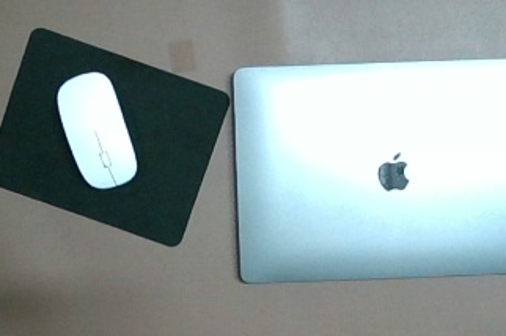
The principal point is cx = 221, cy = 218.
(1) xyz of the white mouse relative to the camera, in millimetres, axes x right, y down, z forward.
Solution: (-120, -82, 583)
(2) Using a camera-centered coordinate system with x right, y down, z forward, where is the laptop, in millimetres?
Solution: (157, -49, 595)
